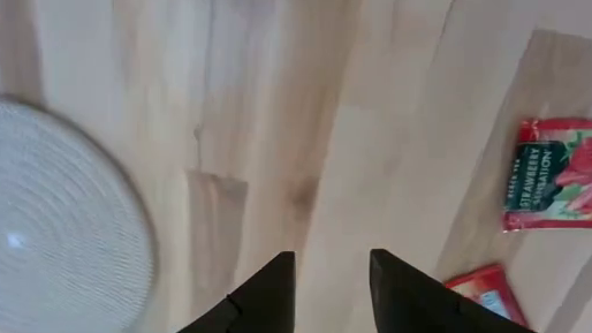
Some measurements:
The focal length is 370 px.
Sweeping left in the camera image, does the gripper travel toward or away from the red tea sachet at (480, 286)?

Away from

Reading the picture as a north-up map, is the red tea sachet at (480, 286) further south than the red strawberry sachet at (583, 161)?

Yes

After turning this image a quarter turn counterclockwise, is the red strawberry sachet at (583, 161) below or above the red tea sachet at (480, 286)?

Above

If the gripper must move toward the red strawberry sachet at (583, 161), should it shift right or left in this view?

Right

